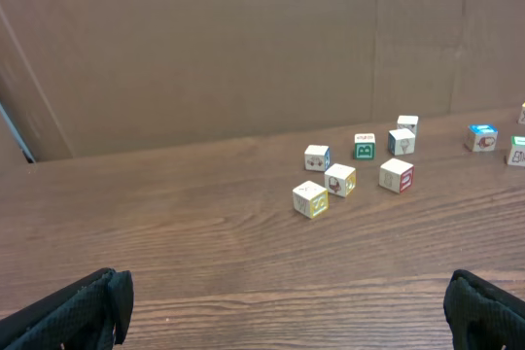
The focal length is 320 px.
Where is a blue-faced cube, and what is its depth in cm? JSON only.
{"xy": [481, 139], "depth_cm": 45.5}
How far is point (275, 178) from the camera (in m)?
0.47
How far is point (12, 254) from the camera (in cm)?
39.5
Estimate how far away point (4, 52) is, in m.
0.58
